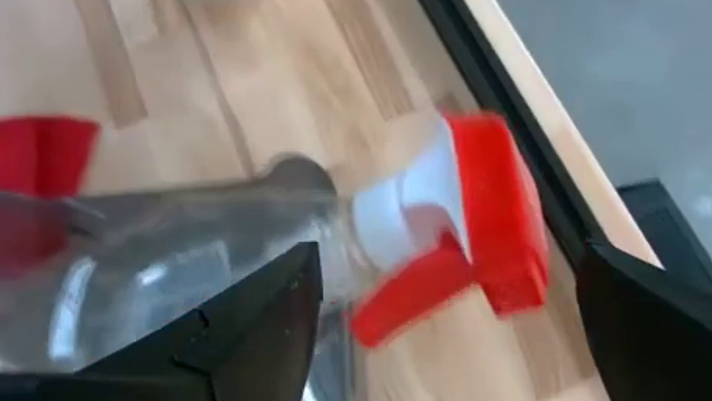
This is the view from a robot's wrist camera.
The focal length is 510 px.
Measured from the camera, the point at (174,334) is 70 mm away.
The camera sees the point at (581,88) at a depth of 1171 mm.
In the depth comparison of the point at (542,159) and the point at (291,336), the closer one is the point at (291,336).
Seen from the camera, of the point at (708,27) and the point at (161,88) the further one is the point at (708,27).
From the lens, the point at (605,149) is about 1129 mm away.
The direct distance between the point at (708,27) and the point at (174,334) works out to 1452 mm.
